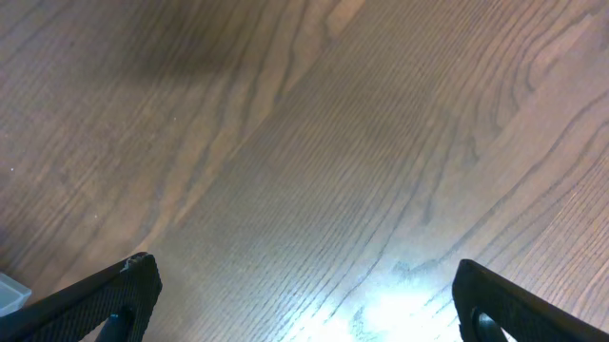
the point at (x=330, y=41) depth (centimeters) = 28.7
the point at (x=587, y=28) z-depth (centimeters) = 30.6
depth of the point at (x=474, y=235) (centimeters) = 29.7
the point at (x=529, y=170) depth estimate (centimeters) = 30.1
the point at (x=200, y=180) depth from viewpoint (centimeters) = 27.8
